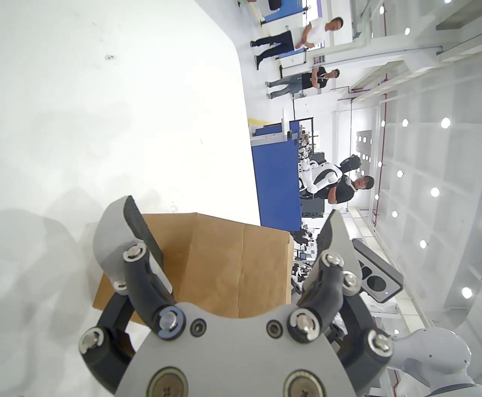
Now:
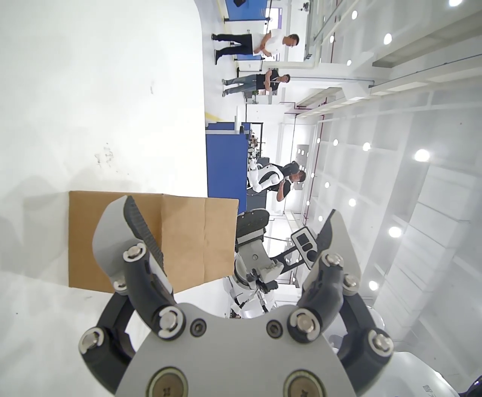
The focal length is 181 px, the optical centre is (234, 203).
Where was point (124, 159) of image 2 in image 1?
[185, 210]
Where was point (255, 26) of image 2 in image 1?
[294, 20]
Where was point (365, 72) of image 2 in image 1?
[428, 38]
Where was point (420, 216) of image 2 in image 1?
out of view
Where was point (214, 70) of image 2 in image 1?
[257, 76]
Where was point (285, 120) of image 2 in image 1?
[339, 107]
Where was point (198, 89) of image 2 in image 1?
[241, 118]
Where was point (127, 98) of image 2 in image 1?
[183, 161]
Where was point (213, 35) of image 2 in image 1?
[251, 42]
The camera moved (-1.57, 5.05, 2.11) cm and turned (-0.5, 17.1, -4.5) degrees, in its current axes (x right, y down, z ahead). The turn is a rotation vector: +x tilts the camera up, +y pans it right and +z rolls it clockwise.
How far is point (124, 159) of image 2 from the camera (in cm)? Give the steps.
Match in image 1: (185, 210)
Lens distortion: small
With the camera's turn undone = (185, 210) rotated by (0.5, -17.1, 4.5) degrees = (119, 203)
Parallax in y = 203 - 159 = 44 px
Pixels from centre = 203 - 203 = 0 px
Depth = (focal length * move down - pixels from centre * move ahead) / parallax = (181 * 5.05 - 0 * 2.11) / 44 = (914.05 - 0) / 44 = 914.05 / 44 = 20.8 cm
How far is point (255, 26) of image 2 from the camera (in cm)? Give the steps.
Match in image 1: (294, 20)
Lens distortion: too large to triangulate
Estimated depth ≈ 383.6 cm
